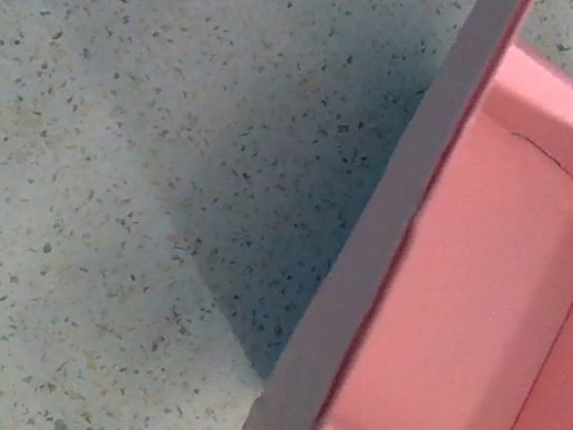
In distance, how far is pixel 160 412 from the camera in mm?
207

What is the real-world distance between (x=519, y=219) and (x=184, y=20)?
0.161 meters

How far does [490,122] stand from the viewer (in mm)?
258

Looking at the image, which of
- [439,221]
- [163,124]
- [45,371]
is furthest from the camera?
[439,221]

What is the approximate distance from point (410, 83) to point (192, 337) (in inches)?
5.35

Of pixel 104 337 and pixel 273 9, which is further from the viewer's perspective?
pixel 273 9

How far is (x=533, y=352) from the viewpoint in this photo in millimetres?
254

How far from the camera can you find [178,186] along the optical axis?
0.712 ft

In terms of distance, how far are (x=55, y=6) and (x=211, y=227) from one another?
9.8cm

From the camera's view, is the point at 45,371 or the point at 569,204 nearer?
the point at 45,371

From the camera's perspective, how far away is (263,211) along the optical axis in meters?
0.226

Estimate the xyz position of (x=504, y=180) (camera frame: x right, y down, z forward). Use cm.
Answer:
(9.2, -1.4, 25.8)

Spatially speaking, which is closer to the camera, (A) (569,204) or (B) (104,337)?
(B) (104,337)

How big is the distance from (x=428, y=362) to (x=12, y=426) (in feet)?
0.525

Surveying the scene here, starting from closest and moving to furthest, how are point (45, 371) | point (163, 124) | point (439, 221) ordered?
1. point (45, 371)
2. point (163, 124)
3. point (439, 221)

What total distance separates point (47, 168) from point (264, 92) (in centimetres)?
8.6

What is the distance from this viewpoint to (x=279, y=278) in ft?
0.739

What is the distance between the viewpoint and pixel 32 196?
20.1cm

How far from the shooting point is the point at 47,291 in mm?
199

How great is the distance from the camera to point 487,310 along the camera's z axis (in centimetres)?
25.0

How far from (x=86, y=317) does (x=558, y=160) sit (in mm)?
205

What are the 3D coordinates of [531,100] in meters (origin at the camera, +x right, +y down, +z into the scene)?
(0.093, -0.044, 0.234)

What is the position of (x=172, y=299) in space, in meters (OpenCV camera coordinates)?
(-0.042, 0.031, 0.212)
